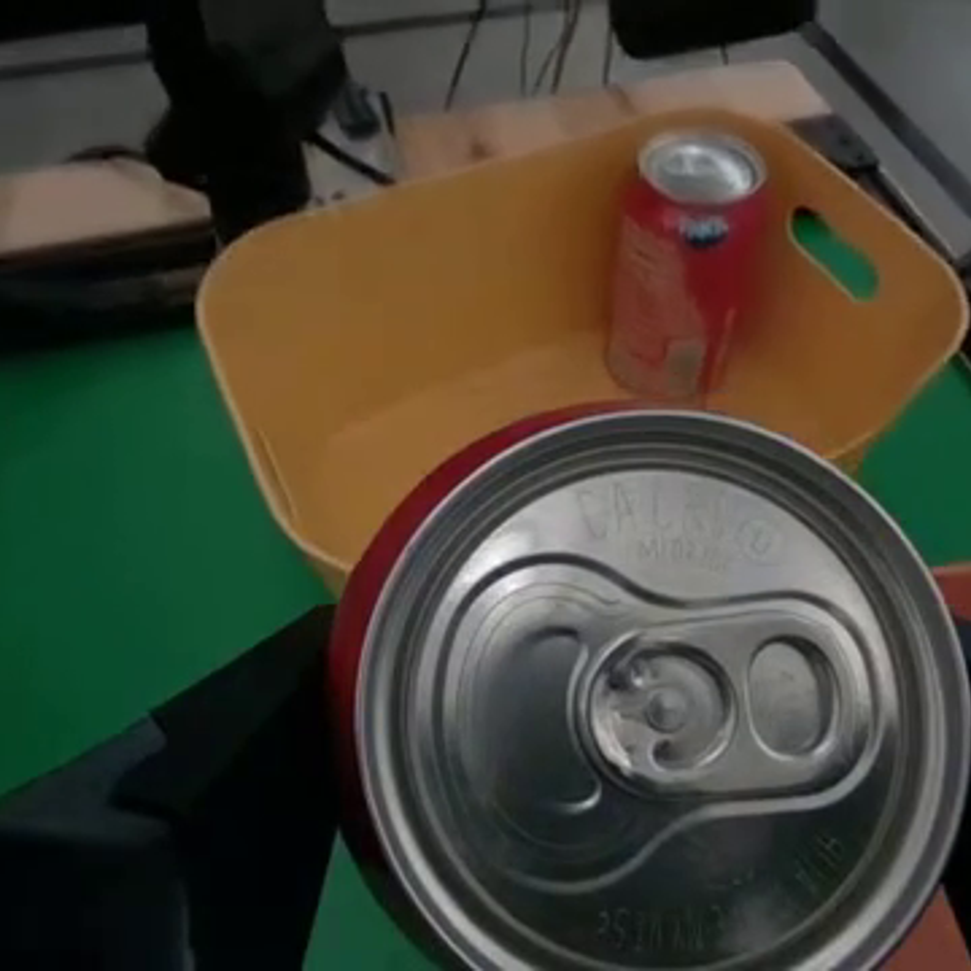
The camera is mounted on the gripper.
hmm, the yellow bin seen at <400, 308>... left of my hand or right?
Left
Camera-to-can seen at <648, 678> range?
81 mm
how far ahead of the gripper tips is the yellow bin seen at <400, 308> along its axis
338 mm
